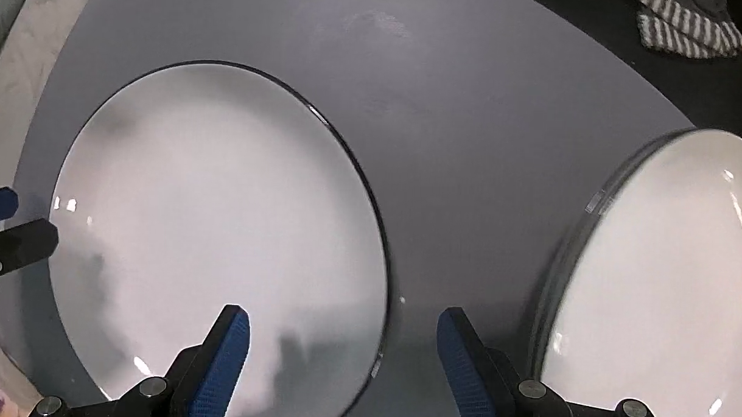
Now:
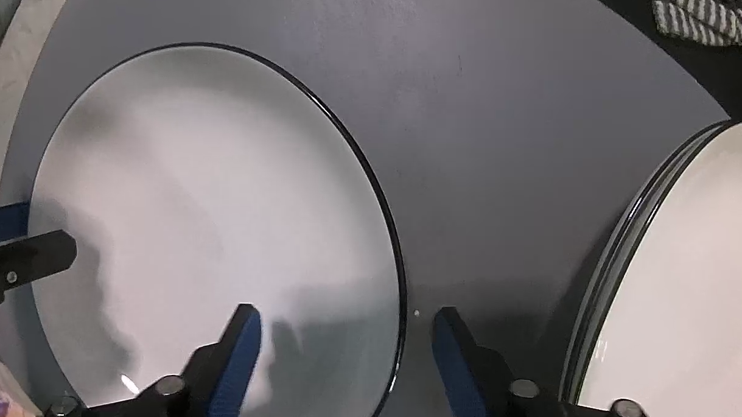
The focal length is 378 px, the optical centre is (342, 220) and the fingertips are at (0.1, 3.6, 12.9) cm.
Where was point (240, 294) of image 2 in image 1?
[236, 293]
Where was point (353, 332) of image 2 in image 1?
[340, 331]
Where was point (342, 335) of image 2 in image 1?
[329, 334]
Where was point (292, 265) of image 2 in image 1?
[287, 266]
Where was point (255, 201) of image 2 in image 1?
[257, 202]
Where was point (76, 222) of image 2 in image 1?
[92, 224]
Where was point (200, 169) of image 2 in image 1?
[208, 175]
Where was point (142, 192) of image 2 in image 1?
[154, 197]
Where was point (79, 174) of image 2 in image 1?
[99, 180]
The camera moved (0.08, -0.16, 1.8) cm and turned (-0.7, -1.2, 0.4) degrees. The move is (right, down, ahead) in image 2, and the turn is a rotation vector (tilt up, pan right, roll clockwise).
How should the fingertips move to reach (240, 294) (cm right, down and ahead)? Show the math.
Match in image 1: (236, 293)
Lens distortion: small
With the camera's turn undone = (236, 293) rotated by (0.7, 1.2, -0.4) degrees = (245, 289)
Disparity in x = 245 - 240 = 5 px, too small to triangulate
Depth: about 12.9 cm
Right of the camera = (x - centre x) * depth / focal length = (240 - 342) * 12.9 / 378 = -3.5 cm
Down from the camera = (y - centre y) * depth / focal length = (294 - 220) * 12.9 / 378 = 2.5 cm
From the fingertips = (right, down, depth) - fingertips = (-3.5, 2.5, 12.9) - (0.1, 3.6, 12.9) = (-3.6, -1.1, 0.0) cm
Between the fingers? maybe
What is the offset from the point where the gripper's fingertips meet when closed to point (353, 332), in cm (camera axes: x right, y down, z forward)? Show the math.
Match in image 1: (340, 331)
Lens distortion: small
With the camera's turn undone = (340, 331) rotated by (0.7, 1.2, -0.4) degrees = (349, 326)
Disparity in y = 326 - 332 = -6 px, too small to triangulate
Depth: about 11.6 cm
Right of the camera = (x - centre x) * depth / focal length = (353 - 342) * 11.6 / 378 = 0.3 cm
Down from the camera = (y - centre y) * depth / focal length = (332 - 220) * 11.6 / 378 = 3.4 cm
From the fingertips = (right, down, depth) - fingertips = (0.3, 3.4, 11.6) - (0.1, 3.6, 12.9) = (0.2, -0.2, -1.3) cm
Between the fingers? yes
